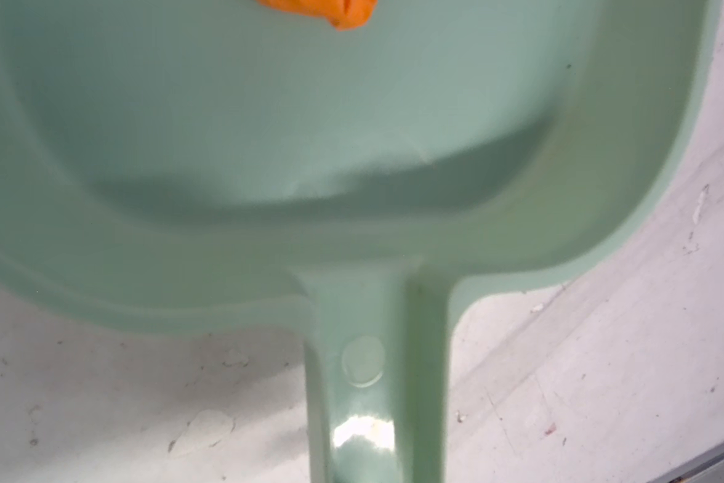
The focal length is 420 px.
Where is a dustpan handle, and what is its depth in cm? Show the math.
Pixel: (378, 335)
Edge pixels: (310, 462), (443, 460)
Size in the image = √((443 − 310)² + (462 − 460)²) = 133 px
Real size ≈ 2.7 cm
Distance from the camera = focal length × real size / size in the image = 420 × 2.7 / 133 = 8.5 cm
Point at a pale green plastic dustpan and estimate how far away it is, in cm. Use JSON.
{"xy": [186, 161], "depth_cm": 8.4}
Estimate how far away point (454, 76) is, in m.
0.09
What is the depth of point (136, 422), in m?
0.11
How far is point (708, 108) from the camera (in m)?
0.12
